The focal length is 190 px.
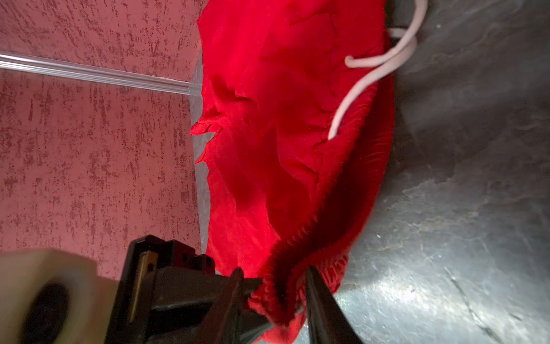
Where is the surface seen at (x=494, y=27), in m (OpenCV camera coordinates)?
(0.111, -0.068, 0.097)

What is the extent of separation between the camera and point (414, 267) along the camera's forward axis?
0.443 feet

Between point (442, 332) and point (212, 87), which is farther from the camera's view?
point (212, 87)

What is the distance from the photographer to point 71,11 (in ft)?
1.473

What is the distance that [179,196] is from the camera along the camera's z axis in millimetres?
745

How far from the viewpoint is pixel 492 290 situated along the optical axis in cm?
10.5

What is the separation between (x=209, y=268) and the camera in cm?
16.5

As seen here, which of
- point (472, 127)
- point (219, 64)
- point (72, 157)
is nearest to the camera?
point (472, 127)

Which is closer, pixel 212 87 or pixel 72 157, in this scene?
pixel 212 87

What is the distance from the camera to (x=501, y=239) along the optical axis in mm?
101

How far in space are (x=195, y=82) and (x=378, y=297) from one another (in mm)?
728

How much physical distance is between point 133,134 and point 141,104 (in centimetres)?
11.4

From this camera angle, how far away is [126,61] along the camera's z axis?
637mm

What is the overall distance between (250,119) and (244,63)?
0.089m

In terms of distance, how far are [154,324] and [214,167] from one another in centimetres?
32.4

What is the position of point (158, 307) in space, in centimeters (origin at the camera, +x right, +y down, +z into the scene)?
(-6.3, 6.8, 10.5)

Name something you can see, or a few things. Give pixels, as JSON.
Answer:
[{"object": "gathered waistband", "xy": [297, 244]}]

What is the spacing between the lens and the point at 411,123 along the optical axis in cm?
13.0
